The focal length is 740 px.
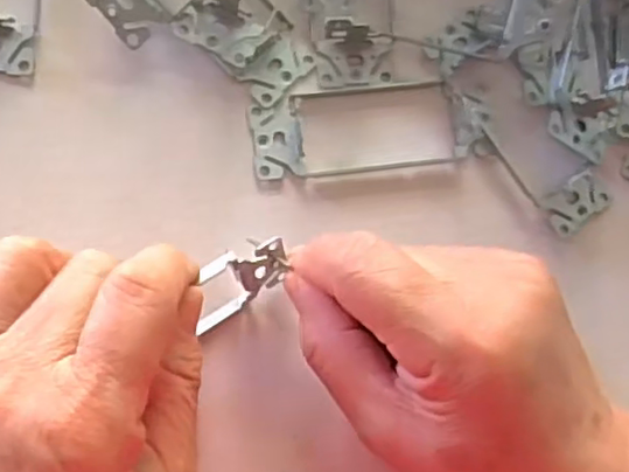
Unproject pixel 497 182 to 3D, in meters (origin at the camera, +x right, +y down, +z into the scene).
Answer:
(0.079, -0.023, 0.325)

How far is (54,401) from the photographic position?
215mm

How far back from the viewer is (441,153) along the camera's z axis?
32.3 centimetres

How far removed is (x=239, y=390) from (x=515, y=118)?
0.17m

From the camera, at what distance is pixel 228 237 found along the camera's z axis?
0.30 m

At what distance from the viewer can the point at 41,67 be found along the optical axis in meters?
0.30

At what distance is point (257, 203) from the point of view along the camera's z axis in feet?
1.01

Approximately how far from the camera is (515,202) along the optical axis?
0.32m

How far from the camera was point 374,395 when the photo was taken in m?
0.26

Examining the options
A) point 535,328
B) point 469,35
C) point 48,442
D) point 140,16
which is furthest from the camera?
point 469,35

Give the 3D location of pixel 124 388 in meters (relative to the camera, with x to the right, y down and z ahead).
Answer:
(-0.058, 0.046, 0.220)

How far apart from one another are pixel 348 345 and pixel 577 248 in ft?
0.41

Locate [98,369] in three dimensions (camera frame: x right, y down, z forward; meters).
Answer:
(-0.065, 0.040, 0.219)

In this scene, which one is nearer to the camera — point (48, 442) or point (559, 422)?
point (48, 442)

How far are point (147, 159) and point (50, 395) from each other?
0.12 meters

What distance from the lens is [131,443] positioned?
221 mm

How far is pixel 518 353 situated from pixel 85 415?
0.431 feet

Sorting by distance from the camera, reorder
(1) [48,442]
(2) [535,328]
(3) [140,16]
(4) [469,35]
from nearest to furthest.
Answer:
(1) [48,442] → (2) [535,328] → (3) [140,16] → (4) [469,35]

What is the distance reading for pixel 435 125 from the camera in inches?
12.80

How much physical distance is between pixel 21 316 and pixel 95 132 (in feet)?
0.32

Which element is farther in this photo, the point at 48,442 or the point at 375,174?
the point at 375,174

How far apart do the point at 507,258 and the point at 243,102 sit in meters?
0.13

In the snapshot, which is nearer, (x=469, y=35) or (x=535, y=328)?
(x=535, y=328)
